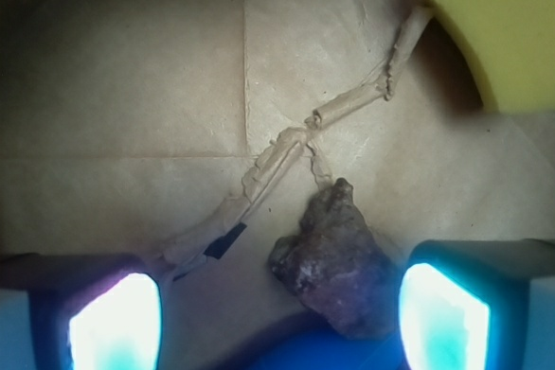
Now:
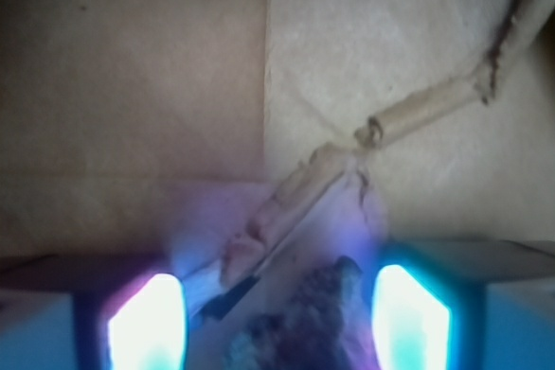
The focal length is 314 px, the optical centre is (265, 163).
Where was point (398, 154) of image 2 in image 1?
[332, 134]
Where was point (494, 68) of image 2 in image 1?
[388, 77]
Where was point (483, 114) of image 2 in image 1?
[385, 106]
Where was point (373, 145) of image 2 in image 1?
[316, 127]
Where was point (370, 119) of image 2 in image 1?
[313, 111]
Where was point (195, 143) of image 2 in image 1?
[200, 131]
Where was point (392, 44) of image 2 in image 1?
[324, 65]
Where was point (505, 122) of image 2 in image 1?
[400, 111]
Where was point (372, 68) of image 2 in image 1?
[312, 80]
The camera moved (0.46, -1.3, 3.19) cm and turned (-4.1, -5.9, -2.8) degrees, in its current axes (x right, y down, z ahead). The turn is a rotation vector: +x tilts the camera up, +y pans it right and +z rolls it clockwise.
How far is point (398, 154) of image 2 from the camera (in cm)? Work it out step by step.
Same point in image 1: (332, 134)
Lens distortion: small
Without the rotation = (332, 134) rotated by (4.1, 5.9, 2.8) degrees = (369, 114)
Shift in y = 114 - 154 = -40 px
Pixels from centre = 114 - 163 = -49 px
Depth = (focal length × move down - pixels from centre × move ahead) / shift = (314 × (-1.3) - (-49) × 3.19) / (-40) = (-408.2 - (-156.31)) / (-40) = -251.89 / (-40) = 6.3 cm
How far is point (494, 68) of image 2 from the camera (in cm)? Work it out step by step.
Same point in image 1: (388, 77)
Lens distortion: too large to triangulate
Estimated depth ≈ 6.1 cm
